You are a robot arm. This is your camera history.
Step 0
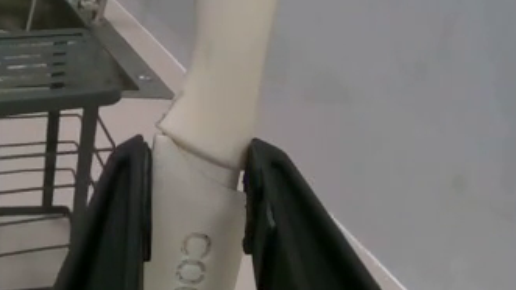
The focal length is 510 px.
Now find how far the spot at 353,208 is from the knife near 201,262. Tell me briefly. Just about 63.7 cm.
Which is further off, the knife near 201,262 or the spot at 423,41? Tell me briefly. The spot at 423,41 is more distant.
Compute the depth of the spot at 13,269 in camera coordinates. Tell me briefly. Around 42.5 cm.
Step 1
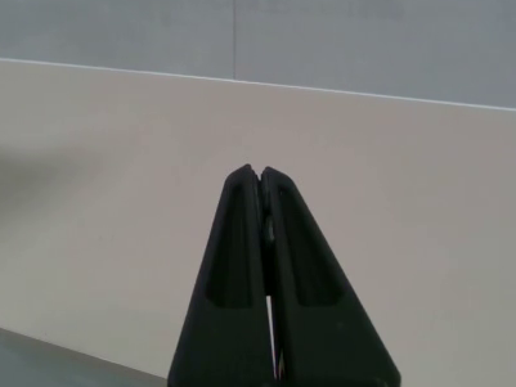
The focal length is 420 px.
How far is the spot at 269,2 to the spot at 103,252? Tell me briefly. Close to 49.9 cm.
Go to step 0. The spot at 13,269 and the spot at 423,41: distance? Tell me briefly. ~52.4 cm
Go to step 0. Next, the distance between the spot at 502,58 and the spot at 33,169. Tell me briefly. I'd say 51.9 cm.
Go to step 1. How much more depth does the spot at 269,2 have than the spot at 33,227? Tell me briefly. Estimated 25.9 cm.
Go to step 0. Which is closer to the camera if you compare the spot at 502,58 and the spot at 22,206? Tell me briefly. The spot at 22,206, by the look of it.
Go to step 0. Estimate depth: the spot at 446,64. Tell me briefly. 62.8 cm or so.
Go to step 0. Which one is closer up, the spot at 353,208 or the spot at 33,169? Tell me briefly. The spot at 33,169 is nearer.
